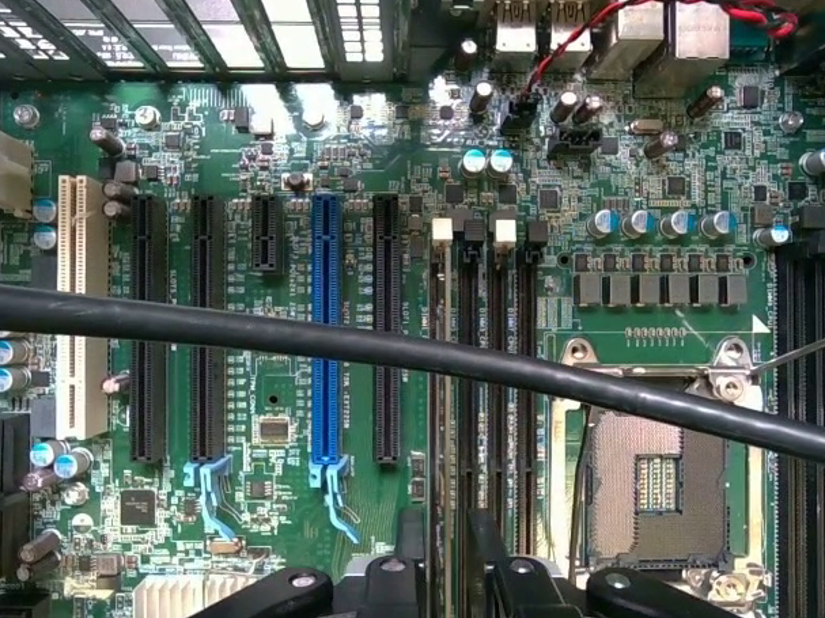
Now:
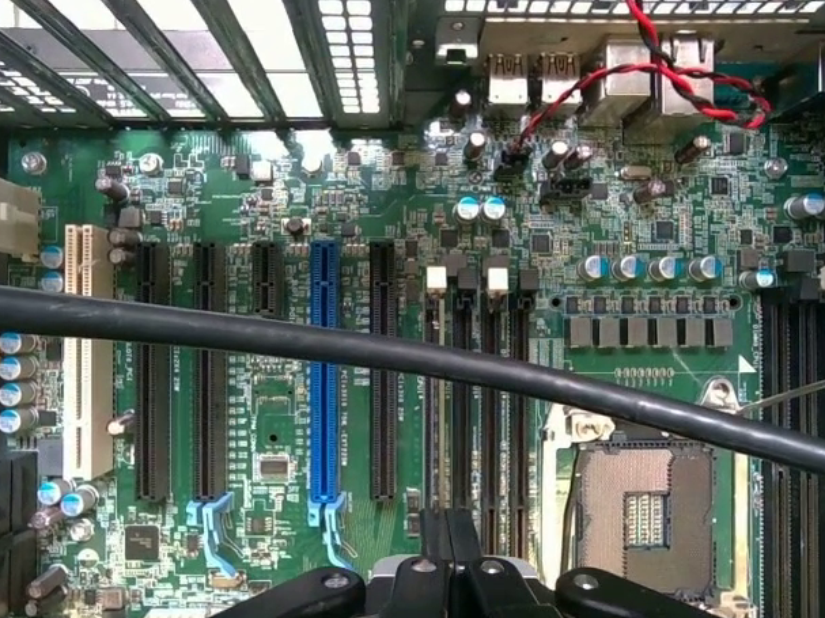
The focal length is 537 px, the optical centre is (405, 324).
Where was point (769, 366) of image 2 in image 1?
[784, 324]
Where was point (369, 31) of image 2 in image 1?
out of view
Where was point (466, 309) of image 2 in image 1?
[473, 263]
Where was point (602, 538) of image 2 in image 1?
[613, 503]
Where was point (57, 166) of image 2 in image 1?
[51, 119]
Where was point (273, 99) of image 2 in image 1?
[275, 49]
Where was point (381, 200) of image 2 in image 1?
[384, 154]
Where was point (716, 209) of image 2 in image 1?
[730, 165]
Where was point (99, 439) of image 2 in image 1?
[94, 399]
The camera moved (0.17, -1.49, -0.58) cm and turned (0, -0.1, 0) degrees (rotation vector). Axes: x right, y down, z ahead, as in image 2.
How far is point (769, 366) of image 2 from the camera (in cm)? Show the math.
Match in image 1: (784, 324)
Lens distortion: small
With the camera's turn undone = (784, 324) rotated by (0, 0.1, 0) degrees = (785, 324)
Disparity in y = 324 - 366 = -42 px
Pixels from centre = 324 - 324 = 0 px
Depth = (focal length · move down - pixels from centre · move ahead) / disparity = (537 · (-1.49) - 0 · (-0.58)) / (-42) = (-800.13 - 0) / (-42) = -800.13 / (-42) = 19.1 cm
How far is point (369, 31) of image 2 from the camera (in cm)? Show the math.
Match in image 1: out of view, so can't triangulate
Estimated depth ≈ 13.2 cm
